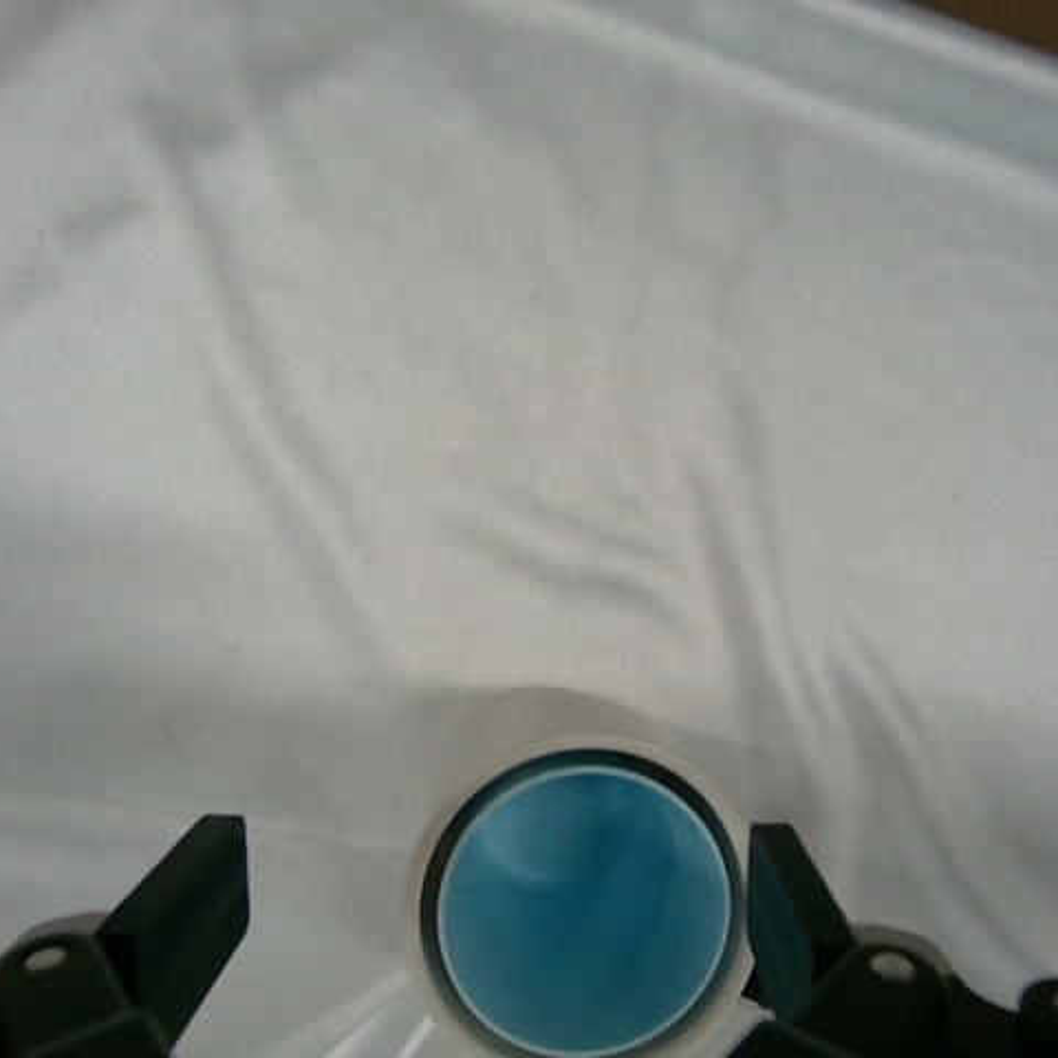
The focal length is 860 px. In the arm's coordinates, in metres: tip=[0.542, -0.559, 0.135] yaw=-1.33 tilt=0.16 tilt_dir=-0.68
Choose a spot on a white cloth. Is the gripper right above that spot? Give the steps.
White cloth: at (754, 373)
Going straight down, the gripper lands at: (487, 785)
Offset right in the picture ≈ 0.103 m
Offset up in the picture ≈ 0.122 m
Picture right, in the arm's axes = (cos(yaw), sin(yaw)) = (cos(-1.33), sin(-1.33)) = (0.238, -0.971)
Picture up, in the arm's axes = (-sin(yaw), cos(yaw)) = (0.971, 0.238)
Move = offset right × picture right + offset up × picture up = 0.103 × (0.238, -0.971) + 0.122 × (0.971, 0.238) = (0.143, -0.071) m
Target = tip + move = (0.542, -0.559) + (0.143, -0.071) = (0.685, -0.630) m
Length of the move = √(0.143² + (-0.071)²) = 0.160 m
Lined up (within 0.02 m)? 0.160 ≥ 0.02, so no
